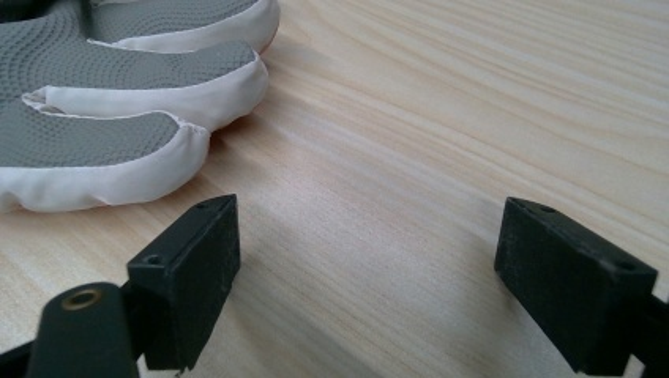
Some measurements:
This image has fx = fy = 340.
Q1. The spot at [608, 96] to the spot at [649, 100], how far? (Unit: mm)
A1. 16mm

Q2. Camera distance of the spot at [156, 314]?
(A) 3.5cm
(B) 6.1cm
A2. B

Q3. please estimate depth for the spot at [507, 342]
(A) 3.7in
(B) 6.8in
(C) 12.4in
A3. A

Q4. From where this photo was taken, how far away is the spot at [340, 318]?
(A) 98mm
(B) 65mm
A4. A

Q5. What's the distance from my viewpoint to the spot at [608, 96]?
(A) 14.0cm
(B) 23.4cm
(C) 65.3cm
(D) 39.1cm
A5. A

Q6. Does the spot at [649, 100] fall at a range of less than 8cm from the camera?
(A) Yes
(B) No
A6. B

